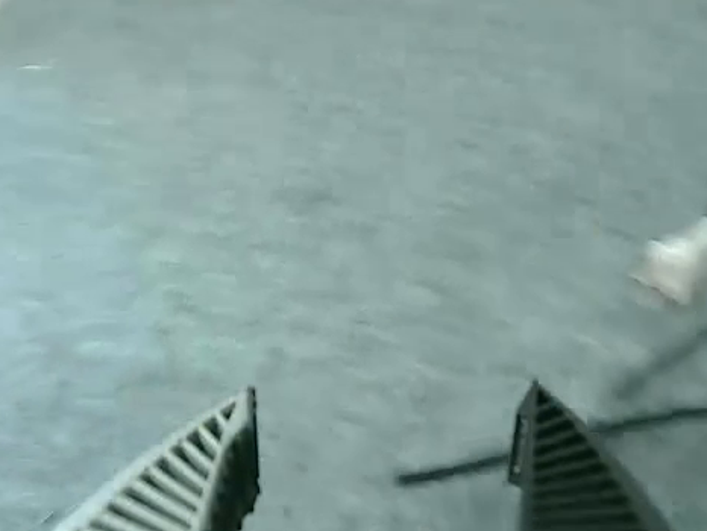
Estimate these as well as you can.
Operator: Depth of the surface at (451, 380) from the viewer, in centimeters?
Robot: 28.7 cm.
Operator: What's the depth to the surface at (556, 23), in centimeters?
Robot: 41.0 cm.
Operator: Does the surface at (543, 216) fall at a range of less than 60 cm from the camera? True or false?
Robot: True.
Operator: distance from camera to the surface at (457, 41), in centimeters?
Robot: 41.4 cm.
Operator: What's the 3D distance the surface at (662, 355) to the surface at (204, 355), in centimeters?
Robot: 19.6 cm.
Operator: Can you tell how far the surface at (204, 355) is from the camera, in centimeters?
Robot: 31.2 cm.
